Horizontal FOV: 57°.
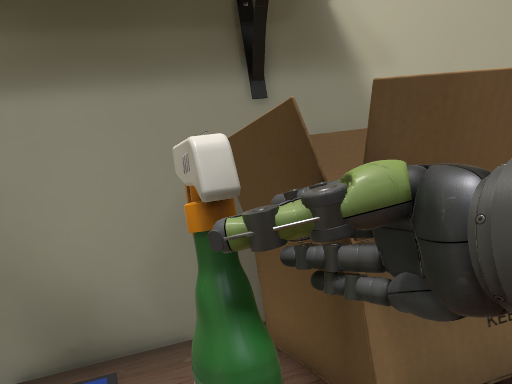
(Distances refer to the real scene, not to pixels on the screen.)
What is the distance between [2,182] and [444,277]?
0.556 meters

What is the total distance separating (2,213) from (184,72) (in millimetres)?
300

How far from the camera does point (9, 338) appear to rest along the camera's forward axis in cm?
57.9

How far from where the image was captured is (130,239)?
0.631m

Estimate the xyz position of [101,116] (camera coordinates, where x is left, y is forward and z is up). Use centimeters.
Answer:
(20.5, 62.8, 10.0)

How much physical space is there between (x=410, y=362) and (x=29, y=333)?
18.16 inches

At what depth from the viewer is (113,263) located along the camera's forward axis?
2.043 ft

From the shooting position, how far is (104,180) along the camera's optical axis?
2.050ft

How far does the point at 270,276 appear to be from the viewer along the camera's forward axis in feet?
1.758

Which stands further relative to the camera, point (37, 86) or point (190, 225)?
point (37, 86)

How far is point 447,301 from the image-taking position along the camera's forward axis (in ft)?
0.667

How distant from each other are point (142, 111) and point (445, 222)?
0.526 meters

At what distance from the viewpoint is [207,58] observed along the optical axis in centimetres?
67.9

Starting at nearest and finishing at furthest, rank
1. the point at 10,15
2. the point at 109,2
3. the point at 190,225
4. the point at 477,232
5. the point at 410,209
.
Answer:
the point at 477,232, the point at 410,209, the point at 190,225, the point at 10,15, the point at 109,2

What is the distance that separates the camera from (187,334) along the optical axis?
648 mm

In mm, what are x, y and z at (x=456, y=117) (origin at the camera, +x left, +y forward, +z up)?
(-141, 332, 52)

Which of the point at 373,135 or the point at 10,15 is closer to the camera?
the point at 373,135

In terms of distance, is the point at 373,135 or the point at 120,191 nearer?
the point at 373,135

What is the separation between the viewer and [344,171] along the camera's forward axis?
2.104 ft

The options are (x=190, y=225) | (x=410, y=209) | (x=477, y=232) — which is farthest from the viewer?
(x=190, y=225)

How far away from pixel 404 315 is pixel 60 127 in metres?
0.479

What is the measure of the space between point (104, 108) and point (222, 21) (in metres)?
0.214

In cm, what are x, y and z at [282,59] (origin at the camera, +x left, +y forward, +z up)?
(-4.0, 71.6, 20.1)
